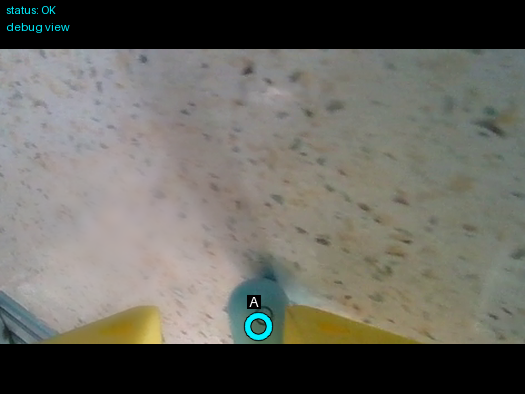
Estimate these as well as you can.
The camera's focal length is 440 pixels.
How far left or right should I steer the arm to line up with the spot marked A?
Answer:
0.3 in right
